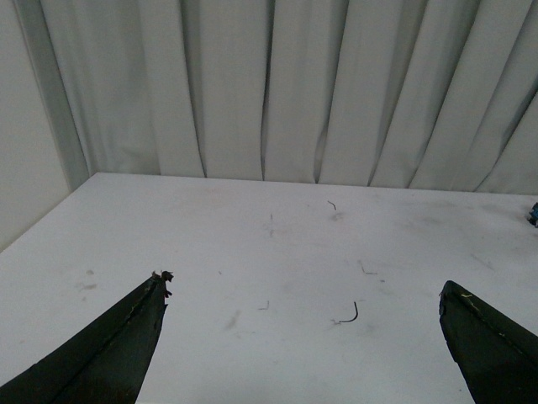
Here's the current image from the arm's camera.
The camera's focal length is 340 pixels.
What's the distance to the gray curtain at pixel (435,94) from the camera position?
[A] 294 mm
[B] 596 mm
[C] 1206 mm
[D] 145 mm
B
